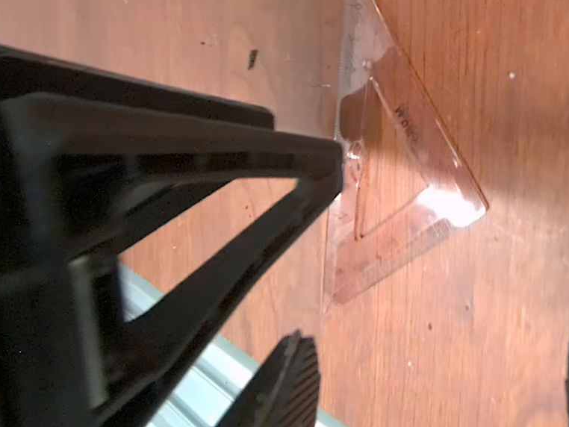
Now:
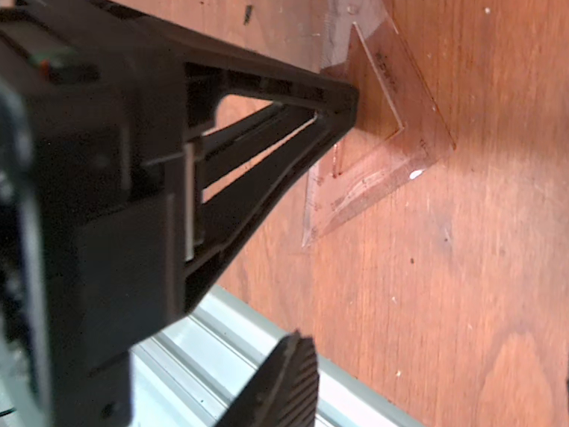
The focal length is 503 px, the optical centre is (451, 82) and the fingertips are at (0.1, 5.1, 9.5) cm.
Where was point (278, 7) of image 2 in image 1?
[284, 54]
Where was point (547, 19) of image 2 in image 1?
out of view
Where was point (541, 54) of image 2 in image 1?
out of view
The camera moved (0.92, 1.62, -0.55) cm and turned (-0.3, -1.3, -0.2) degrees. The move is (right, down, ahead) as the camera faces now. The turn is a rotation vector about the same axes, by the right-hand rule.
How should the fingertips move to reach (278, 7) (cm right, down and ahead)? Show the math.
Match in image 1: (284, 54)
Lens distortion: small
Without the rotation = (284, 54) rotated by (0.3, 1.3, 0.2) degrees = (297, 51)
Shift in y = 51 - 7 = 44 px
Pixels from centre = 51 - 82 = -31 px
Depth = (focal length * move down - pixels from centre * move ahead) / shift = (503 * 1.62 - (-31) * (-0.55)) / 44 = (814.86 - 17.05) / 44 = 797.81 / 44 = 18.1 cm
Right of the camera: about -6.2 cm
Down from the camera: about -2.5 cm
Offset = (right, down, depth) - fingertips = (-6.2, -2.5, 18.1) - (0.1, 5.1, 9.5) = (-6.3, -7.6, 8.6) cm
Is that point where the fingertips would close? no
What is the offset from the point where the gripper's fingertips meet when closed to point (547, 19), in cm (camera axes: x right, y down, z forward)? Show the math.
Match in image 1: out of view, so can't triangulate
Depth by eye: about 12.7 cm
Right of the camera = (x - centre x) * depth / focal length = (547 - 451) * 12.7 / 503 = 2.4 cm
Down from the camera = (y - centre y) * depth / focal length = (19 - 82) * 12.7 / 503 = -1.6 cm
Offset = (right, down, depth) - fingertips = (2.4, -1.6, 12.7) - (0.1, 5.1, 9.5) = (2.3, -6.7, 3.2) cm
Is that point where the fingertips would close? no
